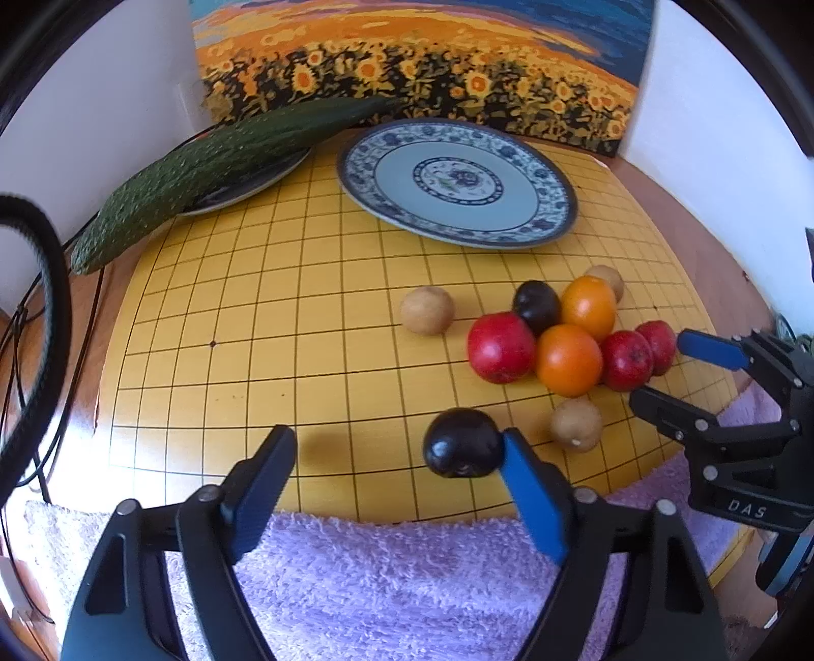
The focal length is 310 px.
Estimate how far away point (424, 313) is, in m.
0.13
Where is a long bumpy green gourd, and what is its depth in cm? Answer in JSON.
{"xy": [241, 148], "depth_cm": 15.9}
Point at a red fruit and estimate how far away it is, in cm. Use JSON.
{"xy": [501, 347], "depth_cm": 11.5}
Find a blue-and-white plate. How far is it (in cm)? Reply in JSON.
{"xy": [447, 180], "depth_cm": 20.1}
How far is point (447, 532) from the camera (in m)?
0.10
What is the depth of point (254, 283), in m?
0.16
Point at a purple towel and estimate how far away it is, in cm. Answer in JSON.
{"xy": [329, 588], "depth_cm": 8.8}
